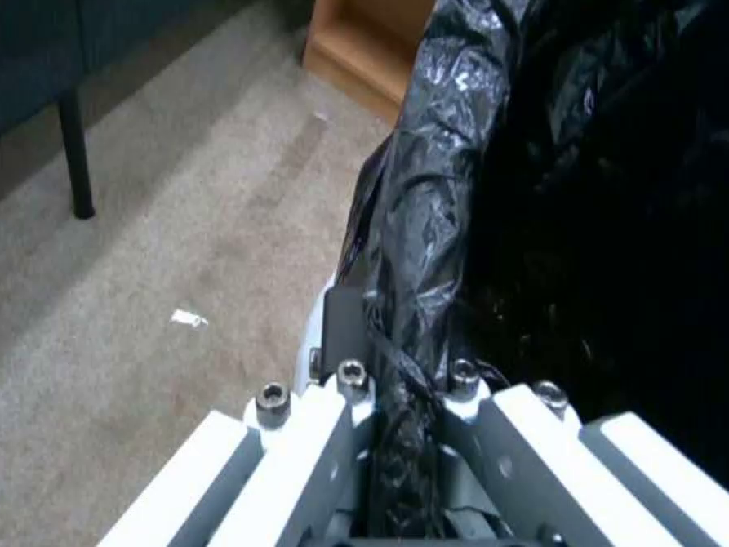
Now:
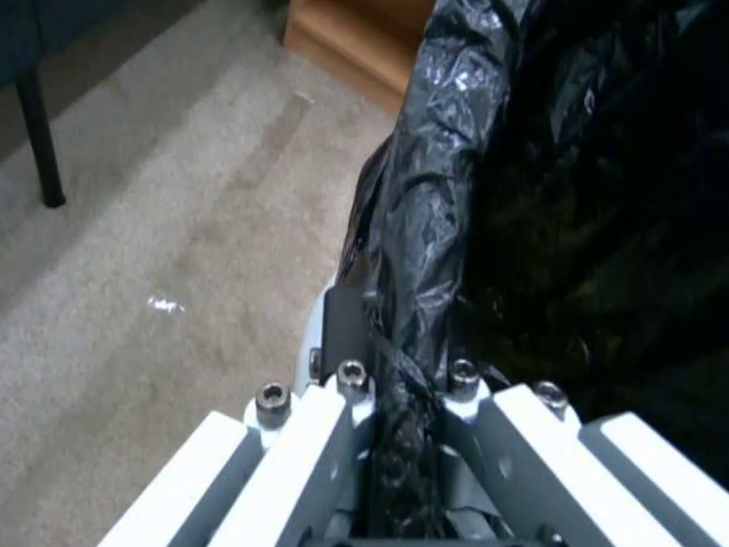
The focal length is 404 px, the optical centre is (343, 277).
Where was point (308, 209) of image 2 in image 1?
[326, 228]
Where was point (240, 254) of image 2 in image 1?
[261, 270]
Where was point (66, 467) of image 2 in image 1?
[95, 474]
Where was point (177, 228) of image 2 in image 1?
[201, 243]
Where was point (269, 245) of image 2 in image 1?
[289, 262]
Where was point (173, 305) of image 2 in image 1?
[197, 319]
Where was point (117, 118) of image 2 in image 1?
[143, 134]
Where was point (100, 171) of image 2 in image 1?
[127, 184]
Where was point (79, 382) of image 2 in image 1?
[107, 391]
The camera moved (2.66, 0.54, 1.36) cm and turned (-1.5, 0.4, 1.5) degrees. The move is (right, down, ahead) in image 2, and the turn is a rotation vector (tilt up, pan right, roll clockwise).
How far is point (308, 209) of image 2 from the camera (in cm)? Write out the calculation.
Match in image 1: (326, 228)
Lens distortion: small, but non-square pixels can throw off triangulation
Depth by eye: about 76.4 cm
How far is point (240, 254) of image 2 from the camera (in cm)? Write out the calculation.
Match in image 1: (261, 270)
Lens distortion: small
Without the rotation = (261, 270) rotated by (1.5, -0.4, -1.5) degrees = (258, 262)
Disparity in x = 258 - 240 = 18 px
Pixels from centre = 258 - 343 = -85 px
Depth = (focal length * move right - pixels from centre * move ahead) / disparity = (404 * 2.66 - (-85) * 1.36) / 18 = (1074.64 - (-115.6)) / 18 = 1190.24 / 18 = 66.1 cm
